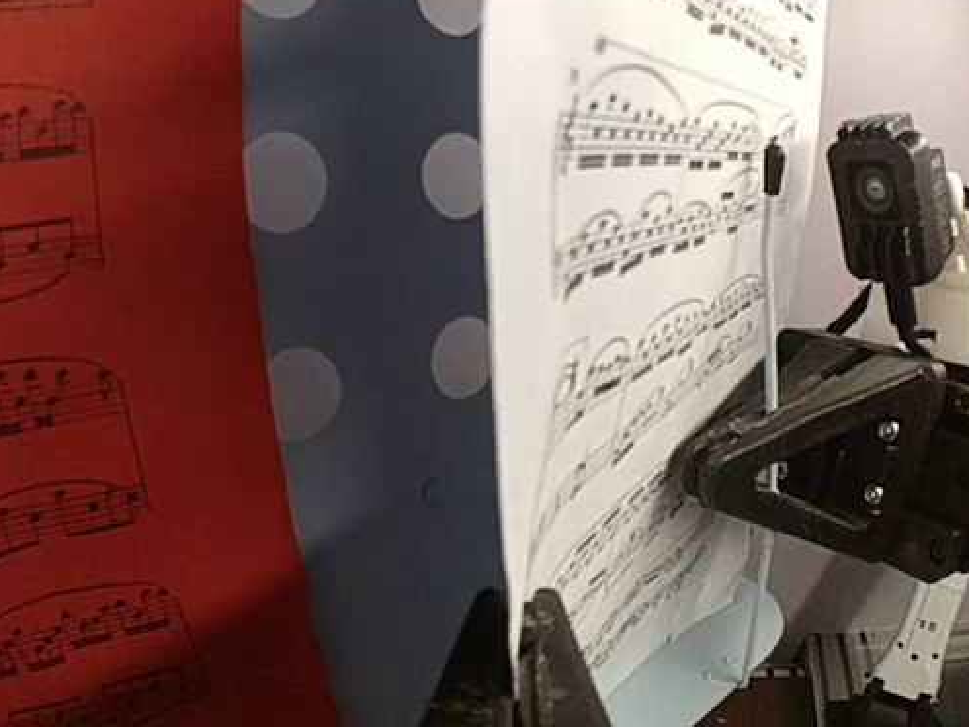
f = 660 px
Question: What vertical offset, in the gripper frame, lies between the red sheet at 43,280 and the gripper's approach axis, in centimetres? Reply in plain English.
Answer: Aligning the fingers with the red sheet at 43,280, as seen in the wrist camera, takes a vertical move of 4.8 centimetres up.

Question: Give the lateral move that would center the gripper on the red sheet at 43,280. [centimetres] Reply in plain English.
Answer: Laterally, the red sheet at 43,280 lies away from the gripper tips by 8.0 centimetres left.

Question: Would a 3 centimetres advance of the TCP along its approach vector fall short of the red sheet at 43,280?
Answer: No.

